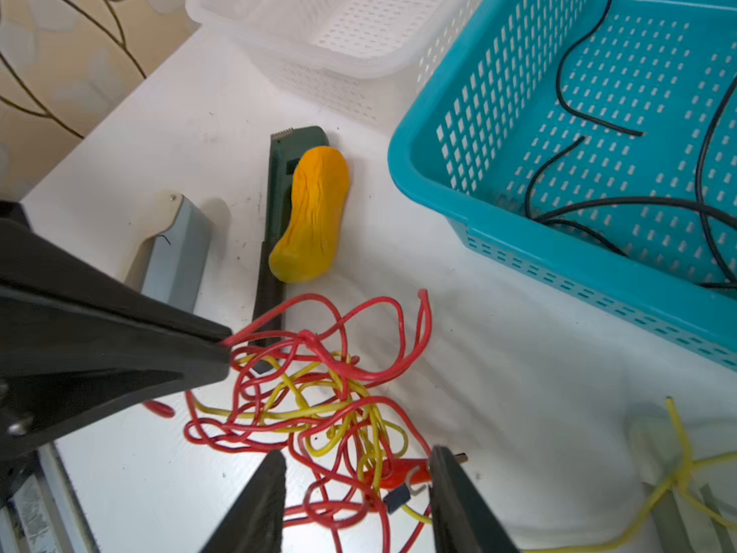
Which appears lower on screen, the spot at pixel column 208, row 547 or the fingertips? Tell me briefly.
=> The spot at pixel column 208, row 547 is lower in the photo.
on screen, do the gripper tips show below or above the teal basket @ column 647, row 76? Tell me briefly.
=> In the frame, the gripper tips are below the teal basket @ column 647, row 76.
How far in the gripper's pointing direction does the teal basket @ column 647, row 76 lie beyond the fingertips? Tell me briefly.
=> Around 25.6 cm to go.
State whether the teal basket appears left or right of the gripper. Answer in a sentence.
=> That's right.
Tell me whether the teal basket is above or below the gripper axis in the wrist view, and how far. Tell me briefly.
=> 10.0 cm up.
